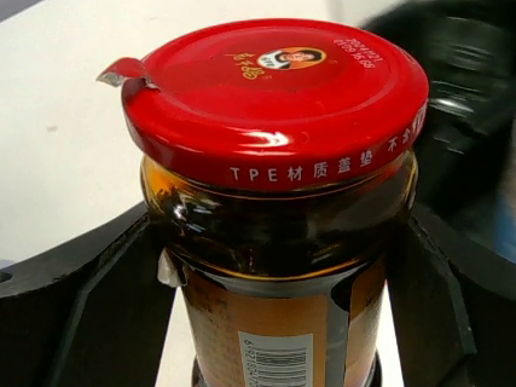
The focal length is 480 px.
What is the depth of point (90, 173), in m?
0.413
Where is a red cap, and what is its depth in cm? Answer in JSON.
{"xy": [260, 105], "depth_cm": 8.7}
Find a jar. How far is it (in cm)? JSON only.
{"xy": [273, 127], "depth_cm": 8.0}
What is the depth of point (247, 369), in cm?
11.6
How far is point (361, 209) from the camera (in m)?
0.094
